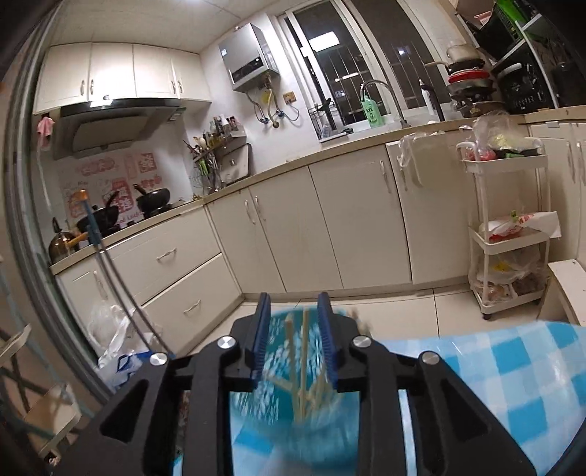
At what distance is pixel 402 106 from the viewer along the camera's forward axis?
1.264 metres

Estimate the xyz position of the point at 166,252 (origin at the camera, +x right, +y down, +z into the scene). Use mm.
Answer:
(-756, 36, 1169)

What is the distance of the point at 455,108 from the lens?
3.174 feet

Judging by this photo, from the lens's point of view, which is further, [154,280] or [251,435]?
[154,280]

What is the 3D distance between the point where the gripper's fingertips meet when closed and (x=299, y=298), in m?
1.340

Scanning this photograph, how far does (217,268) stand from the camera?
149.5 cm

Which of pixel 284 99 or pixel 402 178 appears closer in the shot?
pixel 402 178

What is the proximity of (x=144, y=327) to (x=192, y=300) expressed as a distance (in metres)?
0.483

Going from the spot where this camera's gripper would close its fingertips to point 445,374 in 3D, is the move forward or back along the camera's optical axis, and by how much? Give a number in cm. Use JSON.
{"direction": "back", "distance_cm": 7.2}

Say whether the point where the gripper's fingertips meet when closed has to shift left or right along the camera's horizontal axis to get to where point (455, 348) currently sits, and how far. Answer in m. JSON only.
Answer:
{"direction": "right", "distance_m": 0.245}

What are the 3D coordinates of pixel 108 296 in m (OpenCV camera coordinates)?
(-0.897, 0.244, 0.784)

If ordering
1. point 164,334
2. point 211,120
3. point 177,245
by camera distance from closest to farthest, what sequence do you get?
1. point 164,334
2. point 177,245
3. point 211,120

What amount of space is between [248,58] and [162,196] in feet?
4.207

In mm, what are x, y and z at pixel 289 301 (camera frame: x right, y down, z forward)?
(-39, 365, 1456)

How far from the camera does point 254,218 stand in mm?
1340

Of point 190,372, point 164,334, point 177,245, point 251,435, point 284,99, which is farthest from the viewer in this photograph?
point 284,99

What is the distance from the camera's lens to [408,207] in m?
0.931

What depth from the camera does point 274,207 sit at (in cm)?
125.7

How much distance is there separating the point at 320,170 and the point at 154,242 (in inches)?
38.97

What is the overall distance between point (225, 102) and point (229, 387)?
7.210 ft

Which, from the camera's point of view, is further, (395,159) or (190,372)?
(395,159)

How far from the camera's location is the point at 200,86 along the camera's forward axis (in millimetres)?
1621

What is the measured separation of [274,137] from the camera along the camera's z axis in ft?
5.467

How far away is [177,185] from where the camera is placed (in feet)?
6.152

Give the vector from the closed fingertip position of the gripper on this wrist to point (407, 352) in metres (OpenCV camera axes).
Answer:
(0.177, 0.131, 0.165)

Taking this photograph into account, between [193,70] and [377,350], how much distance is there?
8.234 ft

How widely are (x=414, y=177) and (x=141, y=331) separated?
136.9 cm
